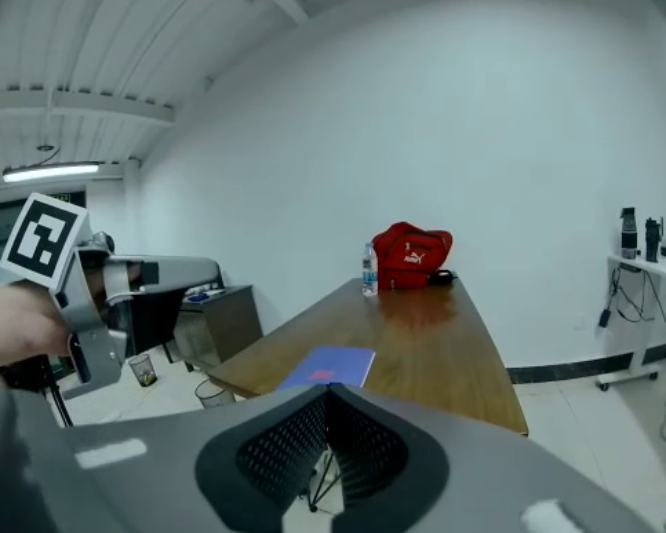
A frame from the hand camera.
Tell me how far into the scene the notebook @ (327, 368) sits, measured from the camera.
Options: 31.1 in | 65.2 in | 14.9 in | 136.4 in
14.9 in
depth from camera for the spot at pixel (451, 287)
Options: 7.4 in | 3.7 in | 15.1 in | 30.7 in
30.7 in
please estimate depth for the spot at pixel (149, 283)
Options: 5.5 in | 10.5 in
5.5 in
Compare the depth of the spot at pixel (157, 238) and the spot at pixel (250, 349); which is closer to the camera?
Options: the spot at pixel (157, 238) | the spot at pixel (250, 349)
the spot at pixel (250, 349)
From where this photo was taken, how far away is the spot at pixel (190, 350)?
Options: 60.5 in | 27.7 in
60.5 in
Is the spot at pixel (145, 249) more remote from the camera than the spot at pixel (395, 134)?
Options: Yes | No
Yes
